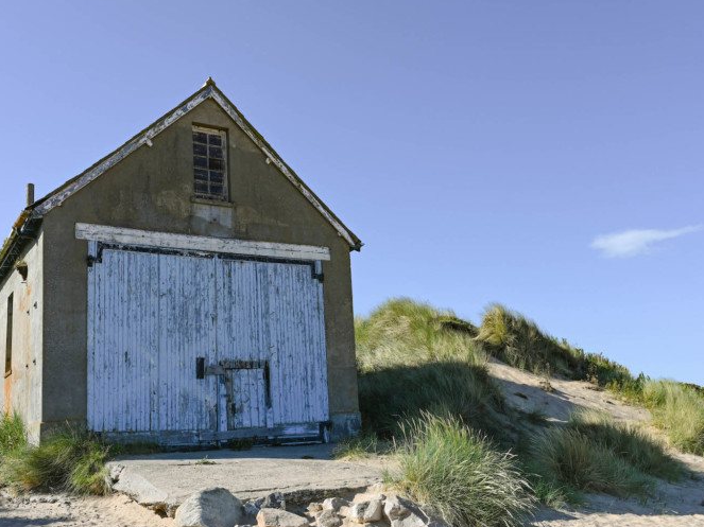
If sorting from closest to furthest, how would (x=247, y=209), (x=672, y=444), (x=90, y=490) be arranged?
1. (x=90, y=490)
2. (x=247, y=209)
3. (x=672, y=444)

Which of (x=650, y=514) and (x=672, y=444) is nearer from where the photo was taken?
(x=650, y=514)

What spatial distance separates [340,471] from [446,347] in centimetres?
759

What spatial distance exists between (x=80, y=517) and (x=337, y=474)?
113 inches

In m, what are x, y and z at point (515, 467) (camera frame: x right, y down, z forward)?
(2.23, 2.79, 9.36)

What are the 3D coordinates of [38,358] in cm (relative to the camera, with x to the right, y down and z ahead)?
(-453, 138, 983)

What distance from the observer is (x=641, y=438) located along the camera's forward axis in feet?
42.7

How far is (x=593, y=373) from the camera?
19.2m

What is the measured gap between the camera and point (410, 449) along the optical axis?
27.9 feet

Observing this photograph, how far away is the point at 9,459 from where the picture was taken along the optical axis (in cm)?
903

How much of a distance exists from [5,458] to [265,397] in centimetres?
392

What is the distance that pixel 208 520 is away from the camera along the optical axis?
6.16 m

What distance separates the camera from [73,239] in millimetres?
10370

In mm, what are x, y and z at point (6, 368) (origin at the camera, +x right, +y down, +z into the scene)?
(-6109, 1862, 12020)

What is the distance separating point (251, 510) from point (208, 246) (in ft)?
18.4

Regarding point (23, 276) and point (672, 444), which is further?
point (672, 444)

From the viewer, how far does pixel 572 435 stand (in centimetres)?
1126

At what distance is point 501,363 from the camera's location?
59.6ft

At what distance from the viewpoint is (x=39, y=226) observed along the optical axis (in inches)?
412

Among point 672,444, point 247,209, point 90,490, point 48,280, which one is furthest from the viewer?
point 672,444

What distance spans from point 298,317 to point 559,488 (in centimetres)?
506

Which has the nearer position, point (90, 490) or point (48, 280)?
point (90, 490)

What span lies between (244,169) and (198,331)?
118 inches
